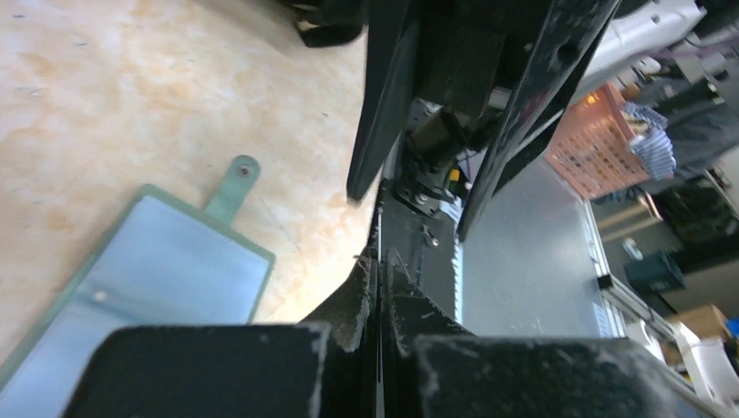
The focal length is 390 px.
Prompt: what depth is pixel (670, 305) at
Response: 3.953 m, roughly.

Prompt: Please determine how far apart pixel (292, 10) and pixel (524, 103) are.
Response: About 0.414 m.

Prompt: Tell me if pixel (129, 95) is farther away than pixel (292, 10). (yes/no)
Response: no

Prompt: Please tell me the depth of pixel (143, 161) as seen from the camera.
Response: The depth is 0.274 m.

